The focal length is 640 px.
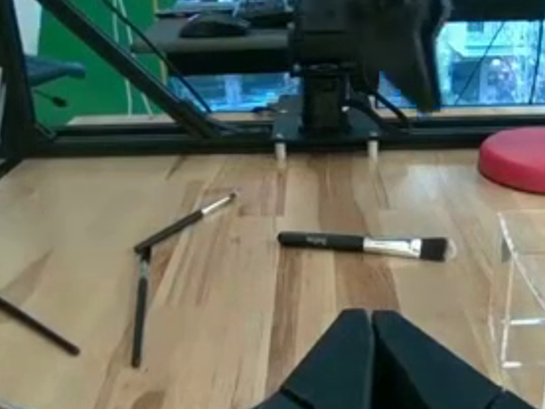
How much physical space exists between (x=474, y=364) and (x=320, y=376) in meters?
0.328

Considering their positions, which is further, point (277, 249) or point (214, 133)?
point (214, 133)

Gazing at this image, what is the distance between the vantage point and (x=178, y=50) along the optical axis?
1090 millimetres

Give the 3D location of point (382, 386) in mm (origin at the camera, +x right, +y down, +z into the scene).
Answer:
(16, 26, 88)

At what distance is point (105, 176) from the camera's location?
0.710m

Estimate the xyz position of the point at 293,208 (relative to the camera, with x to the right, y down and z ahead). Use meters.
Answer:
(0.021, 0.004, 0.608)

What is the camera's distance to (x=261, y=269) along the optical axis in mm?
500

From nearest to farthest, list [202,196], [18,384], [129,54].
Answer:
[18,384] < [202,196] < [129,54]

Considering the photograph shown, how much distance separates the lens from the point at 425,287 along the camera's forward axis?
461 mm

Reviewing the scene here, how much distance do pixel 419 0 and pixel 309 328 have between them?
0.244 meters

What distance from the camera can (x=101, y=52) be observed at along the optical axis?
0.732m

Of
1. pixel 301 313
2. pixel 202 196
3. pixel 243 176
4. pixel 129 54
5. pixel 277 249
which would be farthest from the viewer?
pixel 129 54

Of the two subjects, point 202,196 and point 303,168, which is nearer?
point 202,196

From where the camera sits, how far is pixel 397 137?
2.459ft

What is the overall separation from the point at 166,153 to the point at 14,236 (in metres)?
0.232

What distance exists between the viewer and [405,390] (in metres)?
0.079

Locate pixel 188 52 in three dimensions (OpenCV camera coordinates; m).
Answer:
(-0.137, -0.253, 1.092)

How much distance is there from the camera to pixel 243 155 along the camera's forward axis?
75.5 cm

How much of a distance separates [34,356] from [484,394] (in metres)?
0.388

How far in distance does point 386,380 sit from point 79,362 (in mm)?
349

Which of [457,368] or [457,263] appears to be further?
[457,263]

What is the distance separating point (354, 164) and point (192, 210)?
7.85 inches

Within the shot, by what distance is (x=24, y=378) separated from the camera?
1.280 feet
